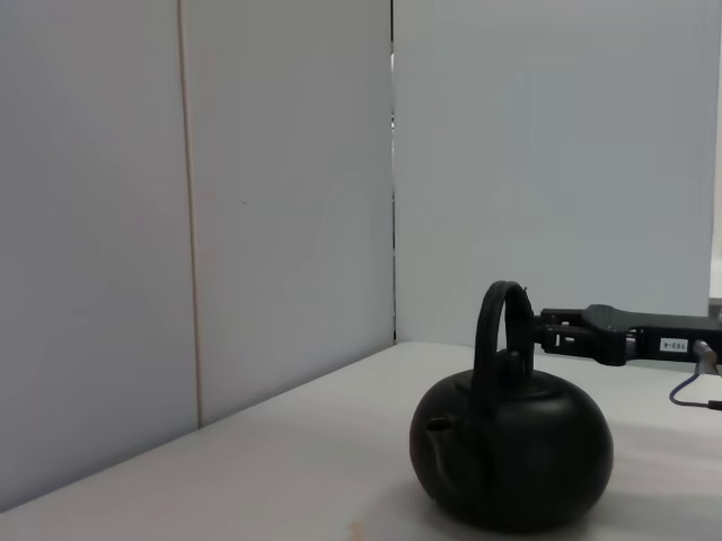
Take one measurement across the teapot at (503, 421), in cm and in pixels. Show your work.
Real span ≈ 11.7 cm
Edge pixels: (416, 476), (567, 381)
Span in the image = √((567 - 416)² + (476 - 381)²) = 178 px
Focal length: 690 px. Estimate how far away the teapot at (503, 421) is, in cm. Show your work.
Distance = focal length × real span / span in the image = 690 × 11.7 / 178 = 45.4 cm
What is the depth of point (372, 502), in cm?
48.9
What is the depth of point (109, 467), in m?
0.572
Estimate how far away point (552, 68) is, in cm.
82.2
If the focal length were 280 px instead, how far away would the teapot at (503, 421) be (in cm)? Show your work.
Distance = focal length × real span / span in the image = 280 × 11.7 / 178 = 18.4 cm
